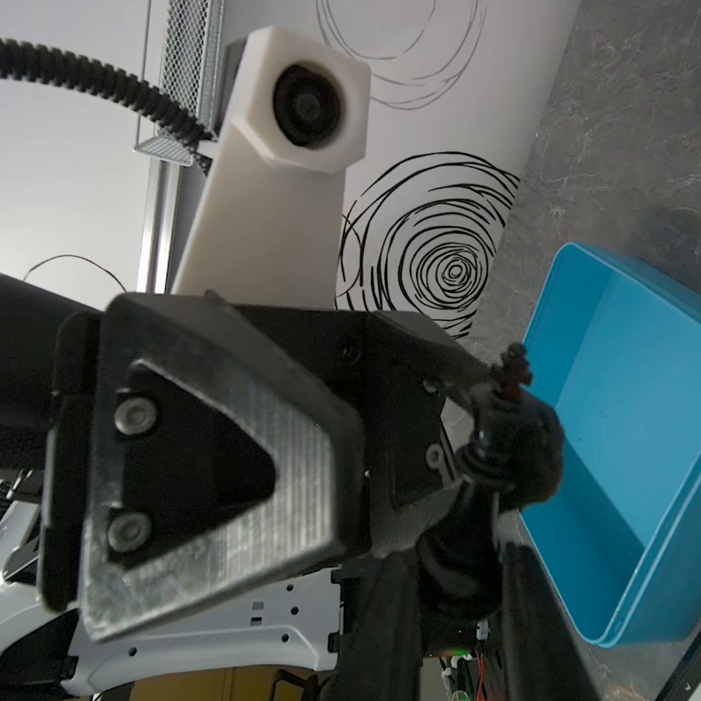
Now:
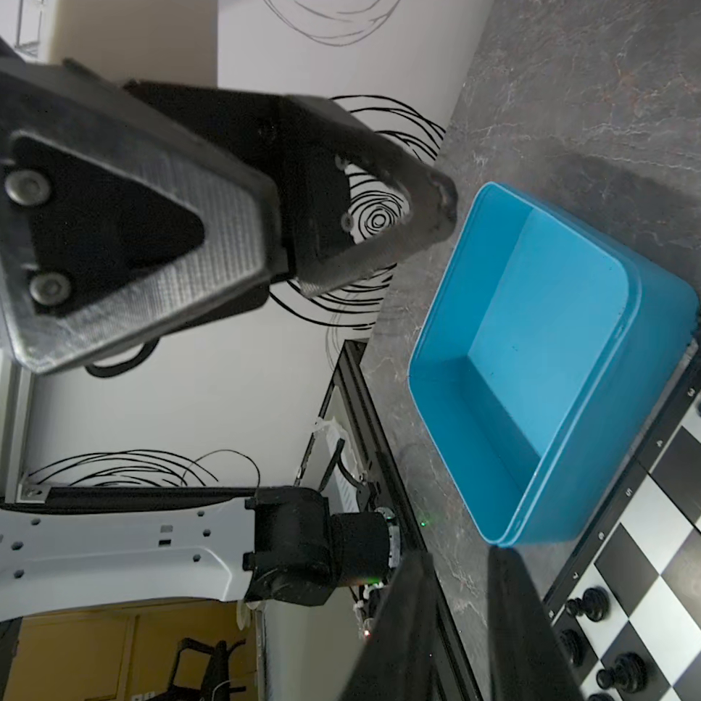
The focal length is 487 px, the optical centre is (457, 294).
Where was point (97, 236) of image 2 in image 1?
moved
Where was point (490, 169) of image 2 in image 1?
[568, 221]
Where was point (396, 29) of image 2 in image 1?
[467, 87]
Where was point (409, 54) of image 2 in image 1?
[481, 109]
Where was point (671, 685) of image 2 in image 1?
out of view
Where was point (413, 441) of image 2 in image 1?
hidden
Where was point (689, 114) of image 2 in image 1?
out of view
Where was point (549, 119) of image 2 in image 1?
[630, 169]
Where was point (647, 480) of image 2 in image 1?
out of view
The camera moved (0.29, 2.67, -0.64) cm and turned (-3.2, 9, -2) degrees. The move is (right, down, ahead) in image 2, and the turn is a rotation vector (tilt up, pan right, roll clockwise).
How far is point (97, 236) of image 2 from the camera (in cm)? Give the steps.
Match in image 1: it moved, so can't triangulate
Depth ≈ 11.5 cm
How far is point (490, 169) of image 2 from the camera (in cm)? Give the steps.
Match in image 1: (568, 221)
Lens distortion: small, but non-square pixels can throw off triangulation
Depth ≈ 49.2 cm
